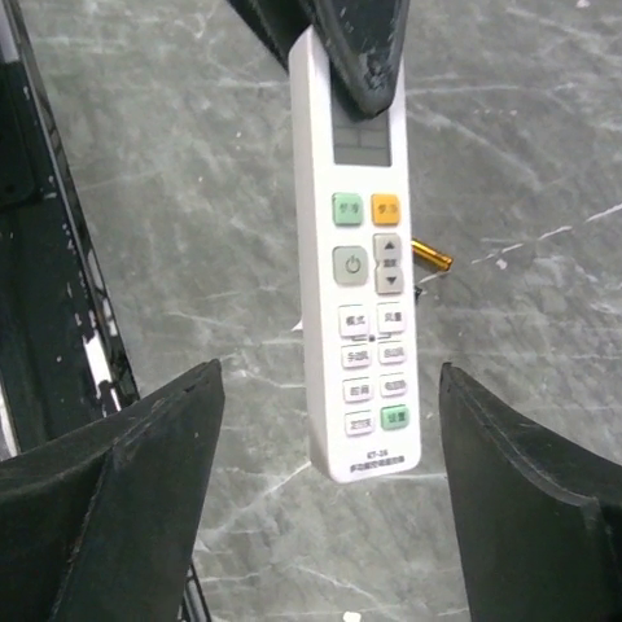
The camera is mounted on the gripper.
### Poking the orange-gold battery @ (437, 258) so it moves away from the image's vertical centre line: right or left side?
left

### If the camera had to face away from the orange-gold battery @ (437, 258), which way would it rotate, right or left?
left

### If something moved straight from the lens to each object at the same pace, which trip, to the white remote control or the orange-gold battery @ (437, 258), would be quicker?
the white remote control

